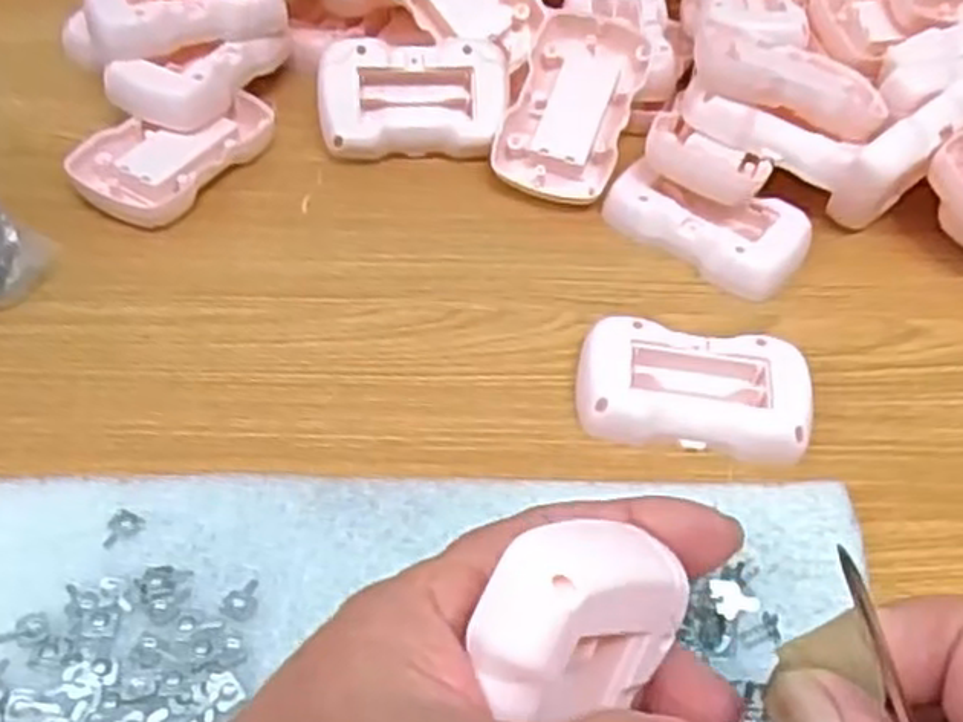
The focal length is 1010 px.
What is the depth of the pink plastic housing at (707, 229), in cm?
44.6
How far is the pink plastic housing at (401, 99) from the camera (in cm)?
46.8
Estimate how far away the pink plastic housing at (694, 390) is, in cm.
38.6
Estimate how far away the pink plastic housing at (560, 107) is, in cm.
47.1
